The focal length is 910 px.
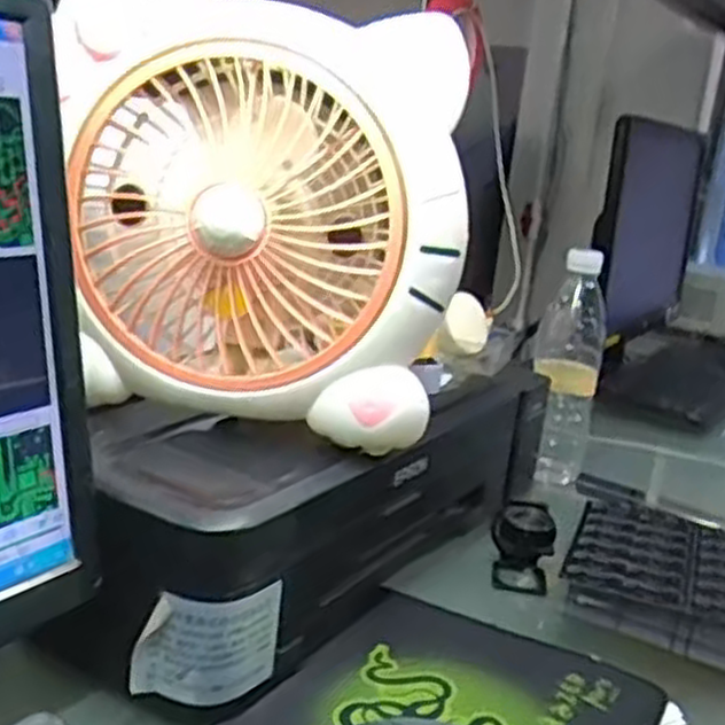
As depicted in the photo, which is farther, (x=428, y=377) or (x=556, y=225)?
(x=556, y=225)

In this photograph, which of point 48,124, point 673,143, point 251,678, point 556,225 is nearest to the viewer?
point 48,124

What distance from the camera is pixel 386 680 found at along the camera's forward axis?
1.788 feet

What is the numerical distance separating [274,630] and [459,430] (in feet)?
0.951

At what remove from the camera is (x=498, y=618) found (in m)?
0.696

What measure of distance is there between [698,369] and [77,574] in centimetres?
102.7

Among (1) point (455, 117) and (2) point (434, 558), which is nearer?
(1) point (455, 117)

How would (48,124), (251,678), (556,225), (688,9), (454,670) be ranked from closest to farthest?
(48,124), (251,678), (454,670), (688,9), (556,225)

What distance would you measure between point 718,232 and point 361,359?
1877 millimetres

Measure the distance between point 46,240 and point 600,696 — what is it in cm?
41.1

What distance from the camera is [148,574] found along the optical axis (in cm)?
47.3

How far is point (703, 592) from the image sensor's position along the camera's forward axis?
1.990 ft

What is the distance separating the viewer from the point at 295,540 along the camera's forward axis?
49.2 cm

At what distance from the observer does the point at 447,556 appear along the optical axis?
0.712 m

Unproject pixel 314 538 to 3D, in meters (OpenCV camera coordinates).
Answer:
(-0.027, 0.100, 0.517)

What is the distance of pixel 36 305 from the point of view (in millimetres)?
437

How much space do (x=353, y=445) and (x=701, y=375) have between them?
0.874 meters

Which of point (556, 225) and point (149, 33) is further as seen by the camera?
point (556, 225)

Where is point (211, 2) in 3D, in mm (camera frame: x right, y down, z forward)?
(-84, -200, 516)

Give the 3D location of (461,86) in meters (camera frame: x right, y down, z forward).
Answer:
(0.056, -0.156, 0.520)

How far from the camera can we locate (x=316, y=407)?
21.32 inches

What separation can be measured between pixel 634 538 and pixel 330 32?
42.0cm

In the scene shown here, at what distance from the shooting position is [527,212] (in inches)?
77.31
